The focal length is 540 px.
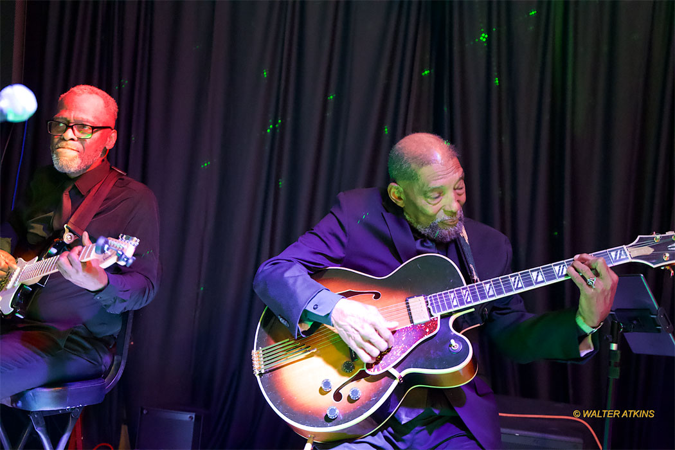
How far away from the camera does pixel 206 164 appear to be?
11.8 ft

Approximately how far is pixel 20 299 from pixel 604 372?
314 centimetres

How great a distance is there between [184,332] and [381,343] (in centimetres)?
190

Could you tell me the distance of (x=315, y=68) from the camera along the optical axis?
355 cm

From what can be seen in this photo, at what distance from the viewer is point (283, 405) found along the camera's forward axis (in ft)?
7.01

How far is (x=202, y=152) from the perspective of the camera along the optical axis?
361cm

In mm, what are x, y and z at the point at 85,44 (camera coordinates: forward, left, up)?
(3732, 1748, 1253)

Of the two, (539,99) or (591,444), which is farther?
(539,99)

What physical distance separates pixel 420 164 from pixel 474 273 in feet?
1.81

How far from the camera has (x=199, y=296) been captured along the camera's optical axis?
11.7 feet

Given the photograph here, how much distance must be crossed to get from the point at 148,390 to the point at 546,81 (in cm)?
318

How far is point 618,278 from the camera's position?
211 cm

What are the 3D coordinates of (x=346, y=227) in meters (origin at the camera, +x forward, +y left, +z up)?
(2.51, -0.04, -0.01)

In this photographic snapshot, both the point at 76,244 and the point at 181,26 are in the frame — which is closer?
the point at 76,244

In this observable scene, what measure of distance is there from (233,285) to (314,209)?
72 cm

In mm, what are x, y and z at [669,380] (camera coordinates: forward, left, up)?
(2926, -1808, -845)

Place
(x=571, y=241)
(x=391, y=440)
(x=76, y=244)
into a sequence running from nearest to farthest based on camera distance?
(x=391, y=440)
(x=76, y=244)
(x=571, y=241)

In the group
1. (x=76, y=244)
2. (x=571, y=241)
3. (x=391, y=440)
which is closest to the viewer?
(x=391, y=440)

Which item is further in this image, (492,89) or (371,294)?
(492,89)

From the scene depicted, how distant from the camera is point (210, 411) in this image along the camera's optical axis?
3.43 m

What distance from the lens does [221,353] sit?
3.48 metres

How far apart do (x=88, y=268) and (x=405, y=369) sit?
1.38m

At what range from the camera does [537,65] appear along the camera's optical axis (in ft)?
10.8
